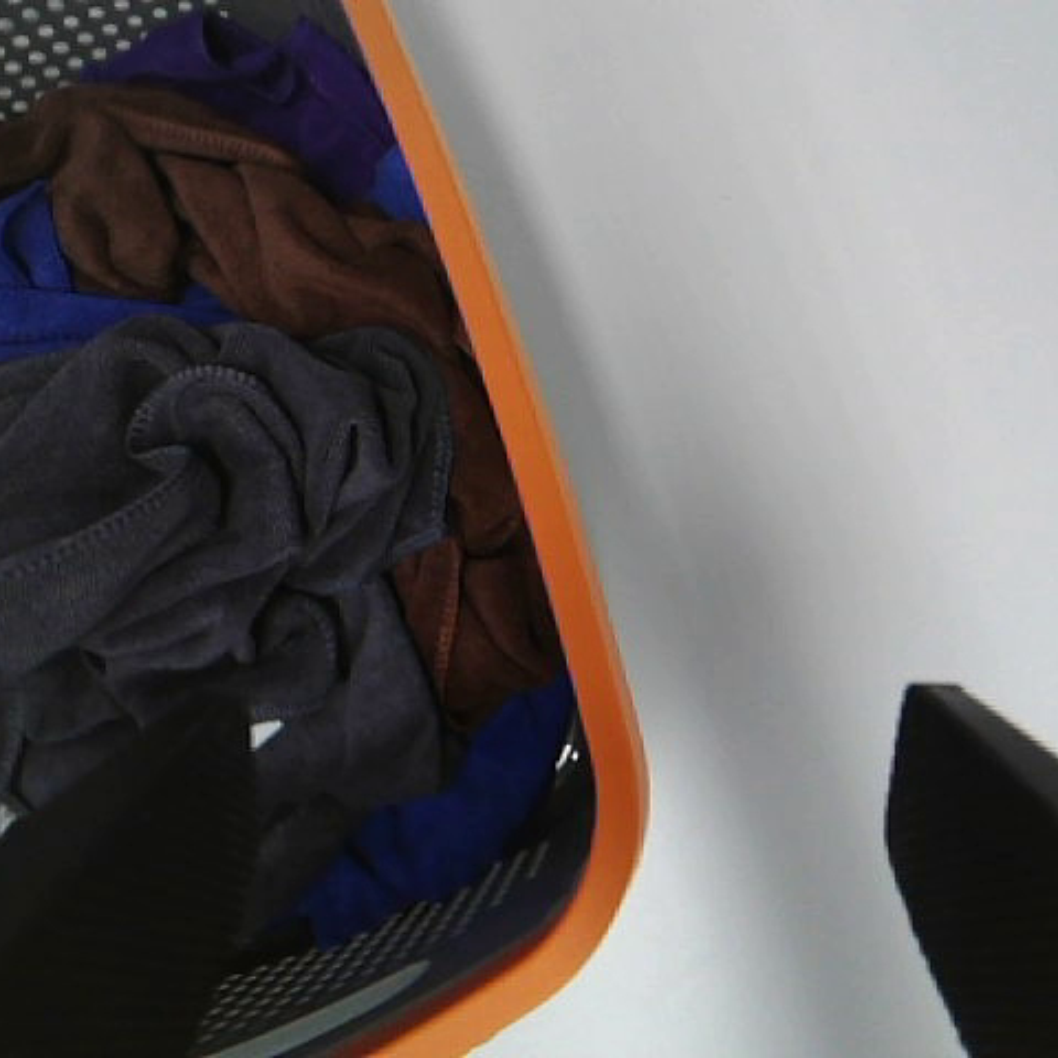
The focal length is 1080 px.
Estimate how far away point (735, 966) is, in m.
0.41
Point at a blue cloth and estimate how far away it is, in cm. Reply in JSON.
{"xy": [419, 849], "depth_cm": 36.7}
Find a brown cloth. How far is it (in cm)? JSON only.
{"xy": [168, 197], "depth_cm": 40.2}
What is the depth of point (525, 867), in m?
0.34
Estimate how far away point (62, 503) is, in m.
0.37
